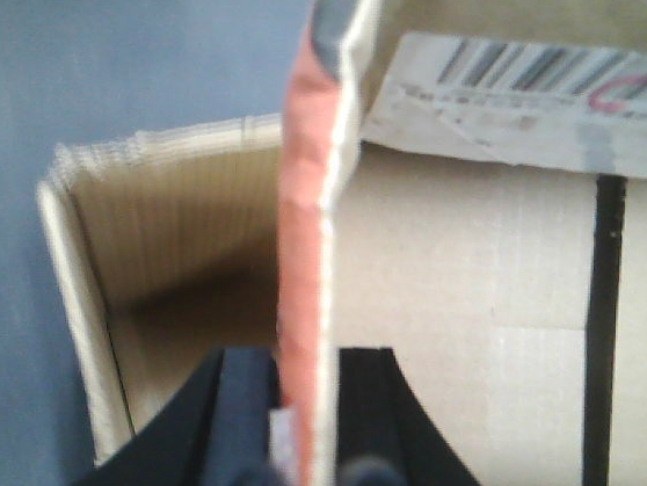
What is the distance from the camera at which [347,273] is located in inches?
9.01

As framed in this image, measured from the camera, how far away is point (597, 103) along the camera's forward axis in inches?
5.99

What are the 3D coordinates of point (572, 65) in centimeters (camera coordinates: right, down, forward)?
(5.6, -4.1, 13.3)

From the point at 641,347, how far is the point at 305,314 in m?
0.221

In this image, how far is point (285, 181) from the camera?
3.63 inches

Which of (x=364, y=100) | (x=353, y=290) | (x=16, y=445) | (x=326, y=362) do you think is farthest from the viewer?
(x=16, y=445)

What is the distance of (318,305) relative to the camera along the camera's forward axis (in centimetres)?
8.6

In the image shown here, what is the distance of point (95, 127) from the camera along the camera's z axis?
57.3 cm

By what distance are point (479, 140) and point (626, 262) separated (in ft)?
0.381

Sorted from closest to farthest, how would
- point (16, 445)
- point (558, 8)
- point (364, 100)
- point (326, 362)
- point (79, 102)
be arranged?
point (326, 362) → point (558, 8) → point (364, 100) → point (16, 445) → point (79, 102)

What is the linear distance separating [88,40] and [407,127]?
0.545 m

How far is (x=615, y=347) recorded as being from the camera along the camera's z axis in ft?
0.838

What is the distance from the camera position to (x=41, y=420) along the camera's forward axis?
1.401ft

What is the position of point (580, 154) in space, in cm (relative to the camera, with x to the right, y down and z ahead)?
(8.6, -3.0, 19.6)

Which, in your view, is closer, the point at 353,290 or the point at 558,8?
the point at 558,8

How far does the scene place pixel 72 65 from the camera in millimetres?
591

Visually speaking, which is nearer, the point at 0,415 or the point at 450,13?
the point at 450,13

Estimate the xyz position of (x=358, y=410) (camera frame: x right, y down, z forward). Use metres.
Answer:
(0.005, 0.025, 0.088)

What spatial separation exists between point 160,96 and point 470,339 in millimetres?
482

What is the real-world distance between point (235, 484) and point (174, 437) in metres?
0.012

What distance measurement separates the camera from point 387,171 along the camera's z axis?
226 mm

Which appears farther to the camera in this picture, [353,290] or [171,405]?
[353,290]
